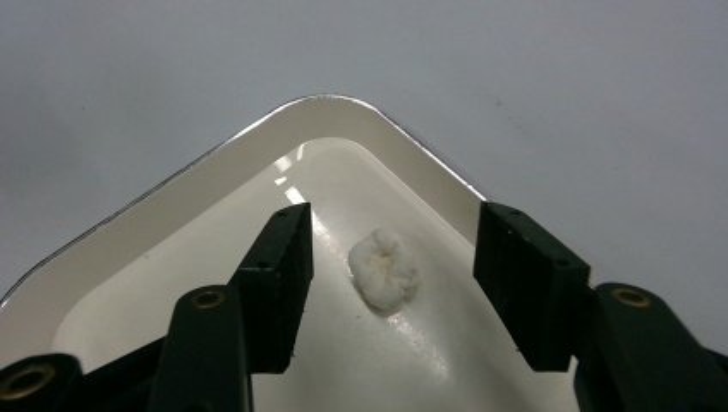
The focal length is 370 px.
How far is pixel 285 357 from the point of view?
0.239ft

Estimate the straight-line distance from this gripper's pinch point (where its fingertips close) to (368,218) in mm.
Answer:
27

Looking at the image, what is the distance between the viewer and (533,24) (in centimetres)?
18.7

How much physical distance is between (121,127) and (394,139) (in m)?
0.127

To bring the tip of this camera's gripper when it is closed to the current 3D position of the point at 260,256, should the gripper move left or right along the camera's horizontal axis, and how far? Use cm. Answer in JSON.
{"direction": "left", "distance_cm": 2.9}

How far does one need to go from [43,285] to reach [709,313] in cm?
21.5

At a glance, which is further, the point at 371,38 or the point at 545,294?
the point at 371,38

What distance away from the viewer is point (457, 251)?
13.0 cm

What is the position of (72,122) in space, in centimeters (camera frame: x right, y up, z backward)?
(-13.7, 3.9, -17.4)

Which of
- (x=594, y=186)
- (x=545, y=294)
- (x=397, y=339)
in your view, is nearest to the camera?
(x=545, y=294)

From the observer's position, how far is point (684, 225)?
13.2 centimetres

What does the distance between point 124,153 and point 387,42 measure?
133 mm

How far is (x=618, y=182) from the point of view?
0.142 m

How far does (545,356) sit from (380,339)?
2.22 inches

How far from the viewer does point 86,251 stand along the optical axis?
12.5 centimetres

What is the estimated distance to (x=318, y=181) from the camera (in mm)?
148

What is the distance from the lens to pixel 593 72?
169mm

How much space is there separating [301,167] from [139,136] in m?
0.079

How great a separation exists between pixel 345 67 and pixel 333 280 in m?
0.106

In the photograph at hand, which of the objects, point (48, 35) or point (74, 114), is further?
point (48, 35)

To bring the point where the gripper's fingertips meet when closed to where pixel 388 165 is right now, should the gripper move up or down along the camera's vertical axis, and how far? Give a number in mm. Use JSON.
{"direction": "up", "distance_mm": 22}

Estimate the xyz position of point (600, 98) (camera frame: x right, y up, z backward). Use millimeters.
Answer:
(103, 47, -161)

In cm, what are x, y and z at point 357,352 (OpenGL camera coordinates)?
(-0.2, -4.6, -11.7)

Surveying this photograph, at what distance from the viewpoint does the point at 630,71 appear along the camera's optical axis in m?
0.168

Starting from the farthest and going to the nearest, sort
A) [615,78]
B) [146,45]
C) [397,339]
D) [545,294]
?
[146,45] → [615,78] → [397,339] → [545,294]

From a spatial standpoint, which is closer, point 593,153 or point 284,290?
point 284,290

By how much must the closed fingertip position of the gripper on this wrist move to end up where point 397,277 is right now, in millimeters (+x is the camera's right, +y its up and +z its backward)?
(2, -16, -5)
